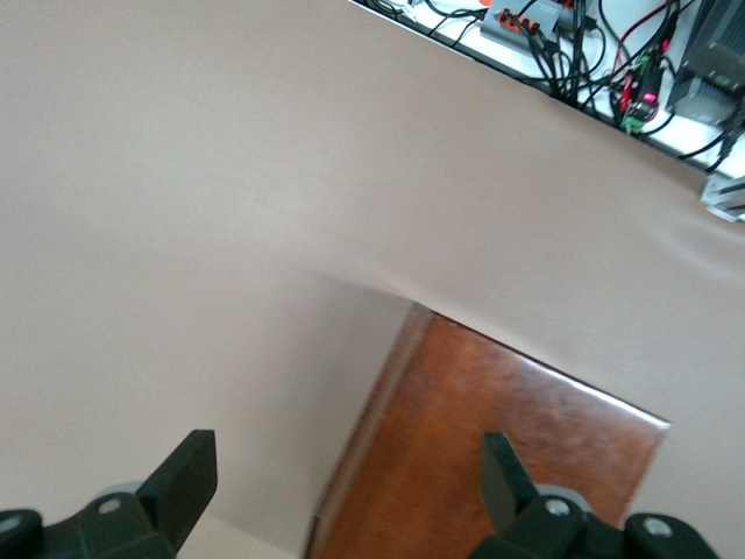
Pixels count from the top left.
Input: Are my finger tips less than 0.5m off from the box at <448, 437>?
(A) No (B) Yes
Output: (B) Yes
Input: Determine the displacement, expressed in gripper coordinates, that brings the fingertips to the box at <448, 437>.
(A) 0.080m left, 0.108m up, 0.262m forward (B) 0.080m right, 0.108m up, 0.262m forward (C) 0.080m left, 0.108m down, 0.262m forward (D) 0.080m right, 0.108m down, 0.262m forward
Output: (D) 0.080m right, 0.108m down, 0.262m forward
